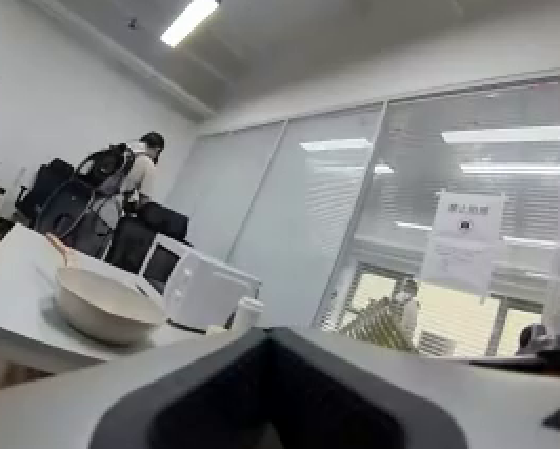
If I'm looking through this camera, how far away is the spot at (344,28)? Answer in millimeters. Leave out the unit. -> 2917
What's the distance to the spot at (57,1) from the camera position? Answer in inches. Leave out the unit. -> 109.3
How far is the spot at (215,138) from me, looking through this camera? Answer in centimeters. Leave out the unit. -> 415.8
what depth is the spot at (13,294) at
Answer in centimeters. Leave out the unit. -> 59.9
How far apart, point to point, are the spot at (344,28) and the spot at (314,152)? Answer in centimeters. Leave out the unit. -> 160.4
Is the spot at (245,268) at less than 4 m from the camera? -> Yes.
